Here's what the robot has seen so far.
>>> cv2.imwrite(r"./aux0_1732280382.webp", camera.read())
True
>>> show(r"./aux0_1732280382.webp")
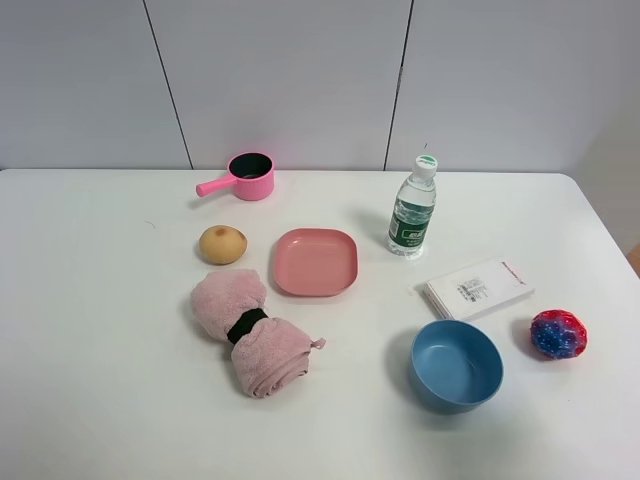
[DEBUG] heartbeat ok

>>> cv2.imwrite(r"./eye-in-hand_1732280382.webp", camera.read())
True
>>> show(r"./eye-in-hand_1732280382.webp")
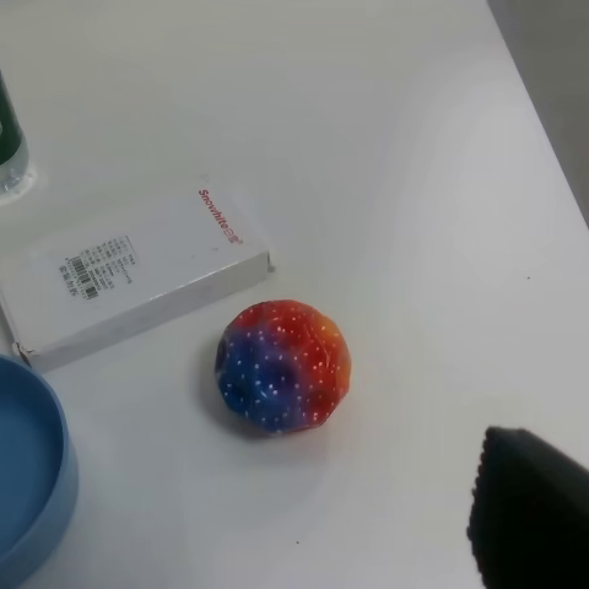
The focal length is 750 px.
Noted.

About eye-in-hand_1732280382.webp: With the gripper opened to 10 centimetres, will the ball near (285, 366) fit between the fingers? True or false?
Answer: true
